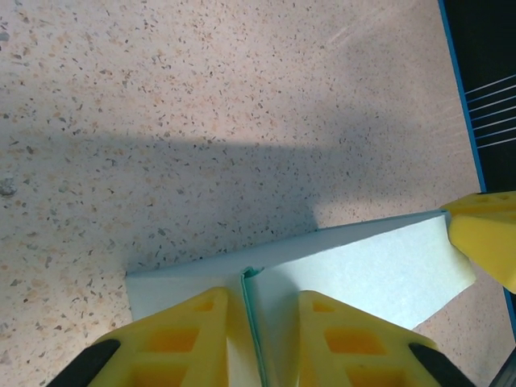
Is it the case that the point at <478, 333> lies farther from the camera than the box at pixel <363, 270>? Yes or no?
yes

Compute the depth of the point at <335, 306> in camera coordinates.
Estimated at 7.9cm.

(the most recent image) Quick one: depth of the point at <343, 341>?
6.9cm or so.

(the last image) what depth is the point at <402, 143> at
Close to 38.4cm.

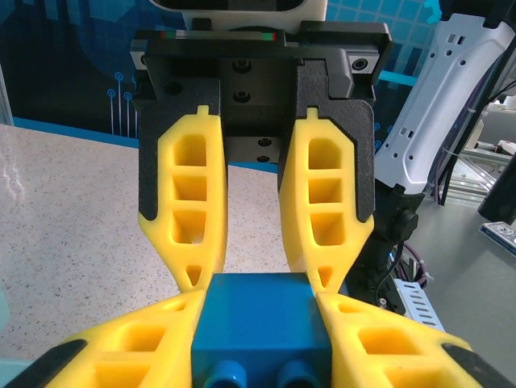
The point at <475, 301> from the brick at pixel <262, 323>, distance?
Close to 52.1cm.

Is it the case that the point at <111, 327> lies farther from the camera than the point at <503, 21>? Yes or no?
no

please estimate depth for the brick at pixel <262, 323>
Estimated at 7.5cm.

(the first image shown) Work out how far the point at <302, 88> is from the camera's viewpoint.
The point at <302, 88> sits about 27.9cm away.

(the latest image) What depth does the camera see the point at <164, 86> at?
Around 10.8cm.

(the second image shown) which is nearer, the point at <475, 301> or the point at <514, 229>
Looks like the point at <475, 301>.

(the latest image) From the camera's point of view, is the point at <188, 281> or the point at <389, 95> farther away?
The point at <389, 95>, I'd say.

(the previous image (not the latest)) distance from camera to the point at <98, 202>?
Around 15.7cm.

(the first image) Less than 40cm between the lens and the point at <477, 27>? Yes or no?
no

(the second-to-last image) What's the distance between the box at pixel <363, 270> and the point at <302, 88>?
Roughly 20.2cm in a straight line.

